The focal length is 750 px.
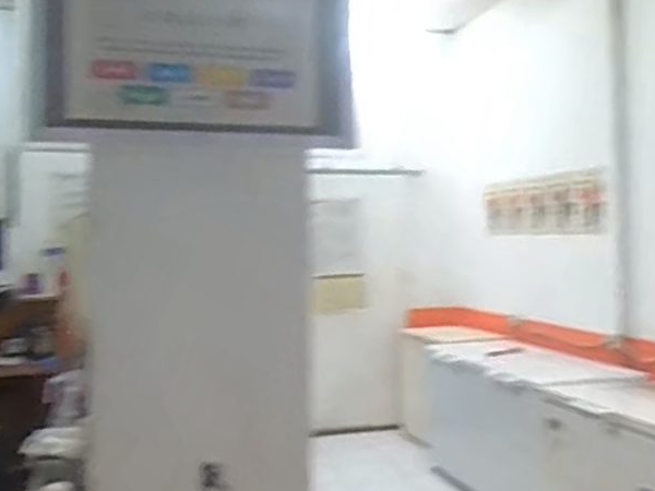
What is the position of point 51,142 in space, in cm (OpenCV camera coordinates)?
(-23.5, -8.8, 63.1)

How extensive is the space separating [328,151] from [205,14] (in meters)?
0.172

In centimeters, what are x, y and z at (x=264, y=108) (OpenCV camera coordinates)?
(-6.0, -13.2, 71.2)

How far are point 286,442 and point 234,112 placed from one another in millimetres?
313

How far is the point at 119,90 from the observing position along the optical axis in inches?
25.91

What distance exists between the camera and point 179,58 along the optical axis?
68.9cm

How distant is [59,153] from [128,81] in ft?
0.289

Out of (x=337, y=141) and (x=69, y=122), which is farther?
(x=337, y=141)

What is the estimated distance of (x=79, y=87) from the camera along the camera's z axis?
63.9 cm

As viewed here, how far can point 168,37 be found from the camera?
68.0 cm

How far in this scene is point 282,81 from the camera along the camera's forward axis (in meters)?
0.718

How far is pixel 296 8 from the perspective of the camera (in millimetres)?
719

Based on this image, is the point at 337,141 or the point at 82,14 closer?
the point at 82,14

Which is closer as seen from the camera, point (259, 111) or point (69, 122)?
point (69, 122)

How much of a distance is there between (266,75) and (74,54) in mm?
178

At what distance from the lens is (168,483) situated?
0.651 m

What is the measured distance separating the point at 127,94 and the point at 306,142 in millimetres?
170

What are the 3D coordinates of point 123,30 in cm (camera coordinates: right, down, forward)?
(-18.2, -19.2, 65.7)

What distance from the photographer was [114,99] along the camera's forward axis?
654 millimetres

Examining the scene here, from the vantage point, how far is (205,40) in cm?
69.7

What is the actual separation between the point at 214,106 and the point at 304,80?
9.0 cm
